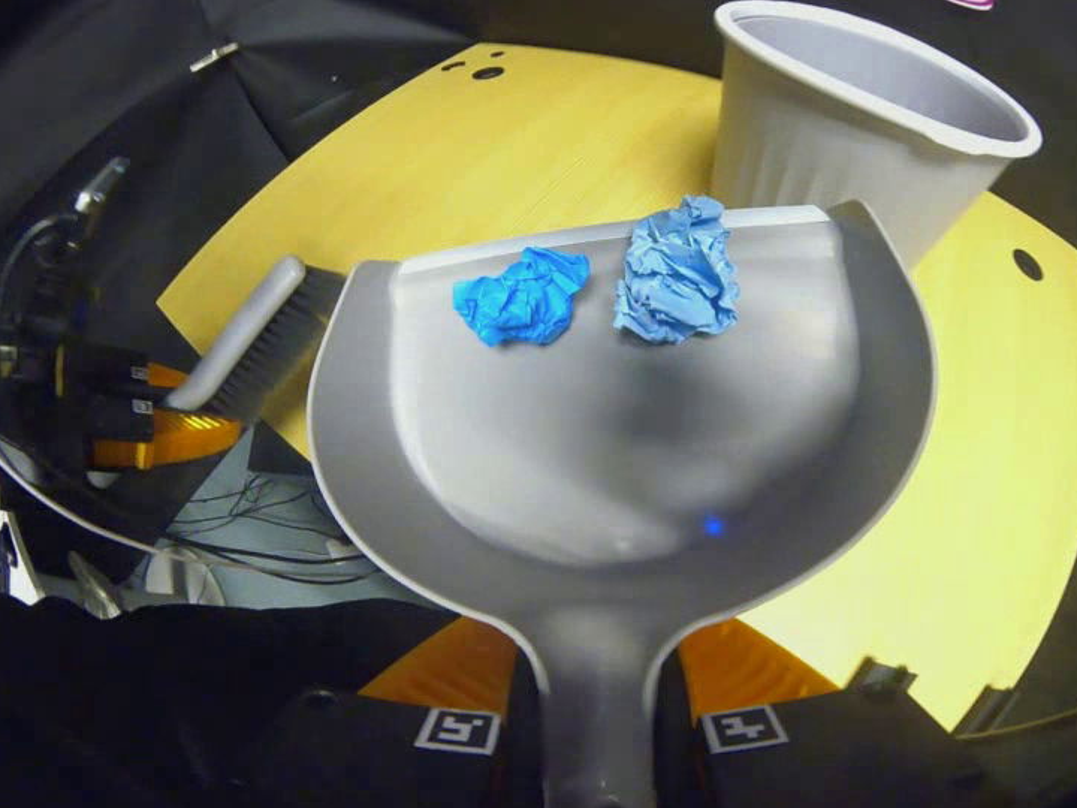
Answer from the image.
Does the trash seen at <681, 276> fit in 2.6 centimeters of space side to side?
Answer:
no
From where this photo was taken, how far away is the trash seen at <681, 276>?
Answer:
15.9 centimeters
